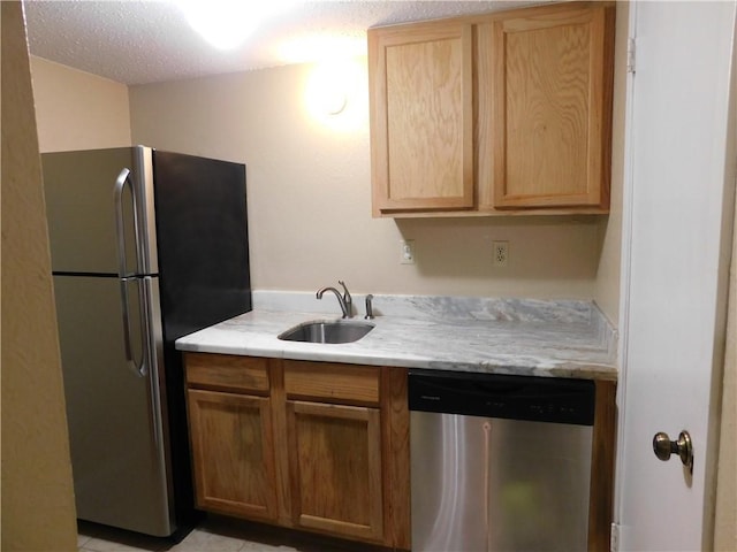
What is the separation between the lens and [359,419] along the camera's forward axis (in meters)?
1.84

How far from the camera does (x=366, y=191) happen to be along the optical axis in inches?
95.7

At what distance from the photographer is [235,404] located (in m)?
2.01

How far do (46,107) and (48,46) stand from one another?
1.05ft

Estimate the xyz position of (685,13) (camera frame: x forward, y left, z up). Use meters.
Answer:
(0.92, -0.63, 0.52)

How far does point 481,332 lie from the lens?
2.05 m

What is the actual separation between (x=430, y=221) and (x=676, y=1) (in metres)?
1.43

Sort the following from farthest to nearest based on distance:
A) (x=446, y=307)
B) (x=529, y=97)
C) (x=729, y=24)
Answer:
(x=446, y=307)
(x=529, y=97)
(x=729, y=24)

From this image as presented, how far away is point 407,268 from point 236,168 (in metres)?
1.07

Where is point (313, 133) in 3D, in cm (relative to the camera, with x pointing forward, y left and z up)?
(247, 29, 76)

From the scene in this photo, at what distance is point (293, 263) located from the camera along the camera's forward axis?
259 centimetres

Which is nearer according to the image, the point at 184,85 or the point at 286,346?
the point at 286,346

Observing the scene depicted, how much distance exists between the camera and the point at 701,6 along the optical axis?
828mm

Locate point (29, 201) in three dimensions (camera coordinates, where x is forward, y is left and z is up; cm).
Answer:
(46, 33, 7)

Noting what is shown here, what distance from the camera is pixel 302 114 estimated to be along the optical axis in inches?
97.6

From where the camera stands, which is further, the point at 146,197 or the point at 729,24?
the point at 146,197

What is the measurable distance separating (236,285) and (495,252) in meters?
1.37

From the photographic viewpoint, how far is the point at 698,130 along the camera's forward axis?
33.5 inches

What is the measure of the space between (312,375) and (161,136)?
1799mm

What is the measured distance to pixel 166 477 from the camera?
79.2 inches

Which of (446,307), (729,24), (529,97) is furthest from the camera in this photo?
(446,307)

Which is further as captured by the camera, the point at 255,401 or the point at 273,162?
the point at 273,162

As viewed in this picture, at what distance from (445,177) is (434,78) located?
1.33 feet
